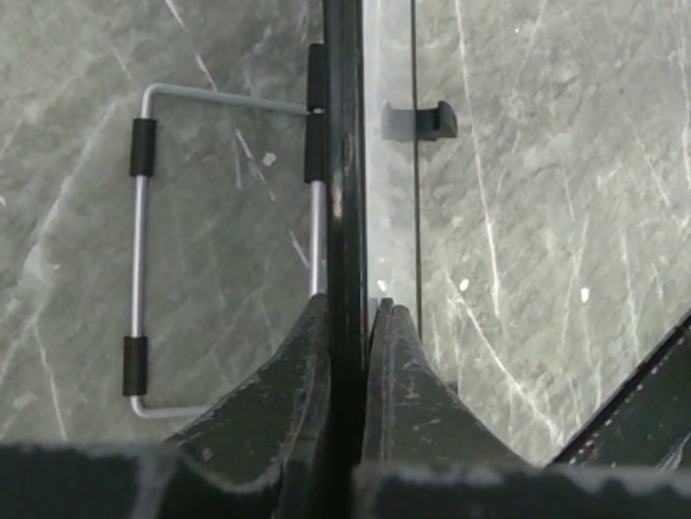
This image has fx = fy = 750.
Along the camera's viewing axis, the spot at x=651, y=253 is 21.4 inches out.
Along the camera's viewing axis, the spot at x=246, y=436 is 3.2 inches out.
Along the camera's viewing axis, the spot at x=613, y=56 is 20.8 inches out.
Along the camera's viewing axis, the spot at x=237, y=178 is 14.8 inches out.
